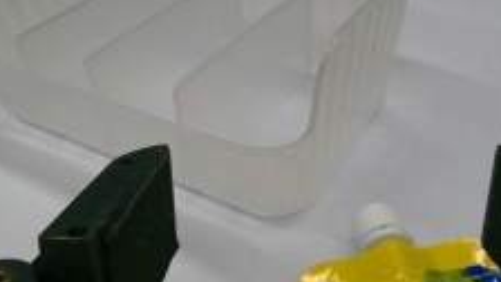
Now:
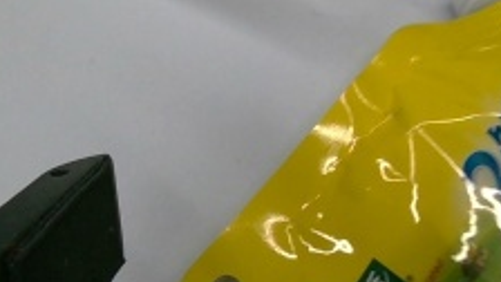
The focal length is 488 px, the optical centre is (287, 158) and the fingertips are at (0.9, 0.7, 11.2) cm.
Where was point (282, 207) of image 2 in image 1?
out of view
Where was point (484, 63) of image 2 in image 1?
out of view
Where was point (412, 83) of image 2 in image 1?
out of view
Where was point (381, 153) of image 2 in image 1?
out of view
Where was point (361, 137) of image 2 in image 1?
out of view
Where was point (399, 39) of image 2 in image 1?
[309, 276]
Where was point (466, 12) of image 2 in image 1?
[363, 248]
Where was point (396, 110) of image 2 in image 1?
out of view
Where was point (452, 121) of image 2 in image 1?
out of view
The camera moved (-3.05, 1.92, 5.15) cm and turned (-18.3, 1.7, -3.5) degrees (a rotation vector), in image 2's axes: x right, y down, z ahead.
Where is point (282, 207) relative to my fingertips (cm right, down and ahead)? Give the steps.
Match in image 1: out of view, so can't triangulate
Depth ~ 11.6 cm
Right of the camera = (x - centre x) * depth / focal length = (282 - 287) * 11.6 / 488 = -0.1 cm
Down from the camera = (y - centre y) * depth / focal length = (207 - 158) * 11.6 / 488 = 1.2 cm
From the fingertips = (right, down, depth) - fingertips = (-0.1, 1.2, 11.6) - (0.9, 0.7, 11.2) = (-1.0, 0.5, 0.4) cm
Would the fingertips close on that exact spot? yes
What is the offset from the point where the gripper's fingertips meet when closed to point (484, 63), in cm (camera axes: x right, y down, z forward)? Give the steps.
Match in image 1: out of view, so can't triangulate
Depth ~ 13.2 cm
Right of the camera = (x - centre x) * depth / focal length = (484 - 287) * 13.2 / 488 = 5.3 cm
Down from the camera = (y - centre y) * depth / focal length = (63 - 158) * 13.2 / 488 = -2.6 cm
From the fingertips = (right, down, depth) - fingertips = (5.3, -2.6, 13.2) - (0.9, 0.7, 11.2) = (4.4, -3.3, 2.0) cm
Would the fingertips close on that exact spot? no
